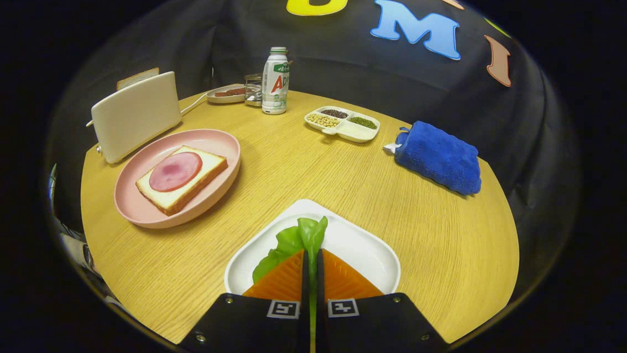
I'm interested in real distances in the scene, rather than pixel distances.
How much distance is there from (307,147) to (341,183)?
0.367ft

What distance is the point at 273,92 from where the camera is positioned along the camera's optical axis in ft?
1.254

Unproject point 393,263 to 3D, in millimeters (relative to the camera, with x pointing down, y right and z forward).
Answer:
(99, 80, 148)

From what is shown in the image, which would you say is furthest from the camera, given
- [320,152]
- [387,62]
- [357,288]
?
[387,62]

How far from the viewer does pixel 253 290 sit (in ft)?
0.258

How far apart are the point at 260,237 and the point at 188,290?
0.109 meters

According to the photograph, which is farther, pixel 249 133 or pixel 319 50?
pixel 319 50

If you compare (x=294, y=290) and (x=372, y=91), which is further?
(x=372, y=91)

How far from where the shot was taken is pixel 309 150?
31.9 centimetres

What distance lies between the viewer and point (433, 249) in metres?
0.178

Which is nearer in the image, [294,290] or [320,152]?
[294,290]

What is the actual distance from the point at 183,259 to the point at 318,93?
2.491ft

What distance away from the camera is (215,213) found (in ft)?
0.630

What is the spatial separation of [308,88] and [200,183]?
66.9 centimetres

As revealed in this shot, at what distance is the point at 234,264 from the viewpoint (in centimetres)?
13.3

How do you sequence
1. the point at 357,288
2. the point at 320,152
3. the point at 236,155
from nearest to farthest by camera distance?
the point at 357,288
the point at 236,155
the point at 320,152

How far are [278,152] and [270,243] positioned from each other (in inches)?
7.39

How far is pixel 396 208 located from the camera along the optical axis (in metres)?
0.229

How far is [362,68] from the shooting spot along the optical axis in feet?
1.795

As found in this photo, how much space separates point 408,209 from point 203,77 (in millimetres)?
1196

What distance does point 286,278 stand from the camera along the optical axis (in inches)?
3.74

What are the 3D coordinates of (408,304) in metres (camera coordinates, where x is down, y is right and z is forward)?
(0.068, 0.044, 0.054)

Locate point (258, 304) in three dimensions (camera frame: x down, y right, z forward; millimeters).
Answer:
(68, -26, 61)
